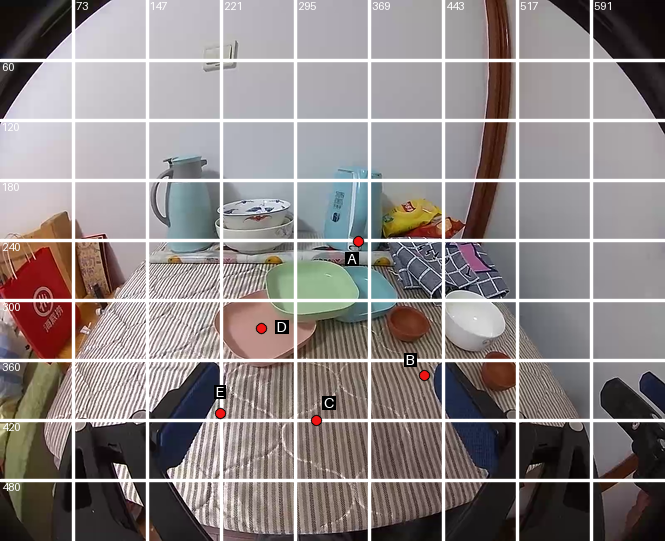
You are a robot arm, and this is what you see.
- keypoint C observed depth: 11 in
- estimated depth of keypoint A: 23 in
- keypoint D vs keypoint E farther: Keypoint D
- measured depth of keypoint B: 14 in
